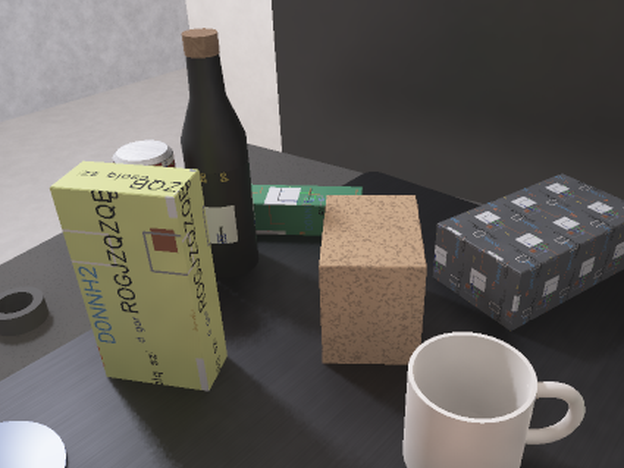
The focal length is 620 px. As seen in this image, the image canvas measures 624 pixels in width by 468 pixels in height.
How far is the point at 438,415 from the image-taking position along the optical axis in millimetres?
362

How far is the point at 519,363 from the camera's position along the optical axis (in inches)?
15.69

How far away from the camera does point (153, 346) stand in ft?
1.554

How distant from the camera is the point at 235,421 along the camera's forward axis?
0.459 metres

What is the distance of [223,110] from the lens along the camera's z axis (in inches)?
21.54

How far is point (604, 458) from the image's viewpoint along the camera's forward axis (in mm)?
416

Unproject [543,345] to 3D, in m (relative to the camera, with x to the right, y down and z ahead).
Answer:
(0.198, 0.095, 0.516)

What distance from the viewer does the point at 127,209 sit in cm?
41.0

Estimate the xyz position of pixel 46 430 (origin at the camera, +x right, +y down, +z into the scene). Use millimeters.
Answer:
(-195, 145, 455)

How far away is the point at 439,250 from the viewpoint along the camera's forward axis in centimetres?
58.3

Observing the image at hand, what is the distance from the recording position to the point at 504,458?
37.3 centimetres

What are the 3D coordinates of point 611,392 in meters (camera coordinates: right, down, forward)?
(0.233, 0.123, 0.467)

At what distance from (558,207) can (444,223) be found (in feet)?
0.387
